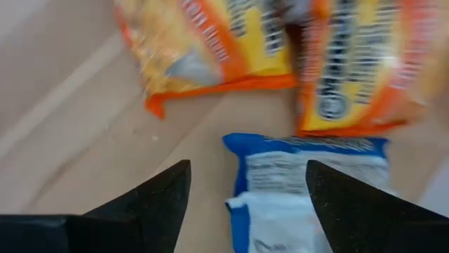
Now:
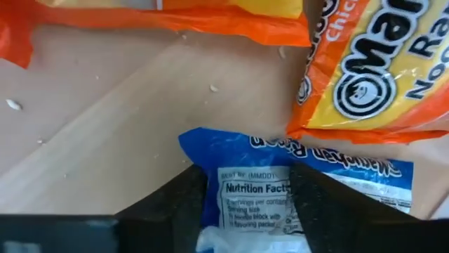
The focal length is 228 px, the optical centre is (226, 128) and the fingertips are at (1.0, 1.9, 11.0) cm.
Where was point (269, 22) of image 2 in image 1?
[272, 78]
